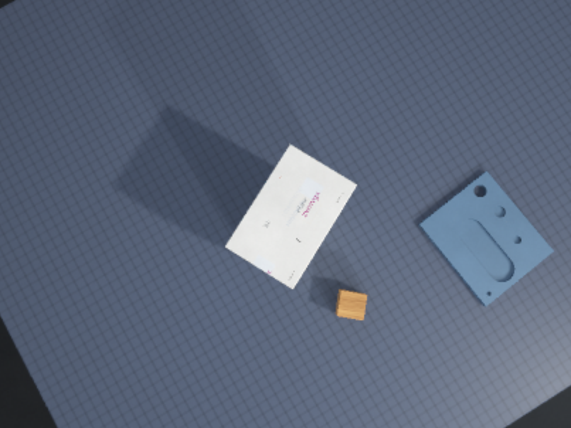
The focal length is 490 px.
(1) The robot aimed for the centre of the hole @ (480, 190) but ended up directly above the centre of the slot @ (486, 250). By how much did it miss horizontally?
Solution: 3.2 inches
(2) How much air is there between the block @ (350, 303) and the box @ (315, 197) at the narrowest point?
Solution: 2.1 inches
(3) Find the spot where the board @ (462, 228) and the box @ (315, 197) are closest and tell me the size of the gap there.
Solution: 4.1 inches
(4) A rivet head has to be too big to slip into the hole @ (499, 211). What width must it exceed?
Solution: 0.6 inches
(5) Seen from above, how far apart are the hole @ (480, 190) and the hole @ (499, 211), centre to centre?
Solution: 1.5 inches
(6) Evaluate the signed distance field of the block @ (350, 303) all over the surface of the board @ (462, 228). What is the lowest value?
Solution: 4.6 inches
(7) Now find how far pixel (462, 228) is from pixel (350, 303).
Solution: 7.5 inches
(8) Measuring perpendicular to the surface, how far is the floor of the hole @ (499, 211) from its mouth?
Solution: 0.2 inches
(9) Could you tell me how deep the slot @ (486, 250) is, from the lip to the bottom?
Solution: 0.2 inches
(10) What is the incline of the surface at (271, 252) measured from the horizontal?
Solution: 0 degrees
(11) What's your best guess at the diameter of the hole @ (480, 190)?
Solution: 0.7 inches
